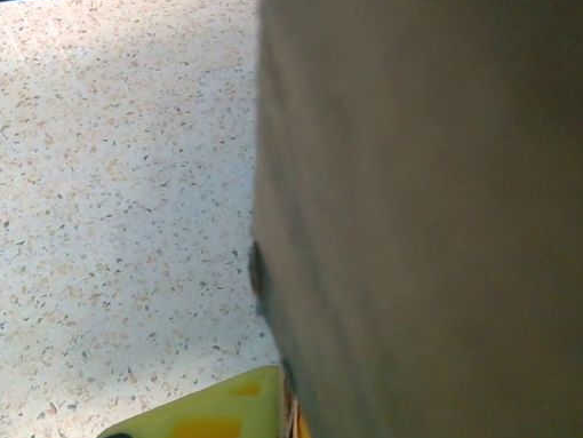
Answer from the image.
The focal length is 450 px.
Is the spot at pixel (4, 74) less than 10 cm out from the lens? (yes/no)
No.

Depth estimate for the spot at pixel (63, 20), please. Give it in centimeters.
The camera sees the spot at pixel (63, 20) at a depth of 34.8 cm.

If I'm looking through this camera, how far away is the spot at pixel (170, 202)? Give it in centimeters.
From the viewpoint of this photo, the spot at pixel (170, 202) is 28.1 cm away.

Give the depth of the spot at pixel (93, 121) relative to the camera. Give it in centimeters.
The range from the camera to the spot at pixel (93, 121) is 30.5 cm.

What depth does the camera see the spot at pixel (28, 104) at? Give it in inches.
Relative to the camera, the spot at pixel (28, 104) sits at a depth of 12.0 in.

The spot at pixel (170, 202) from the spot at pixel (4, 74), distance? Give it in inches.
The spot at pixel (170, 202) and the spot at pixel (4, 74) are 6.5 in apart.

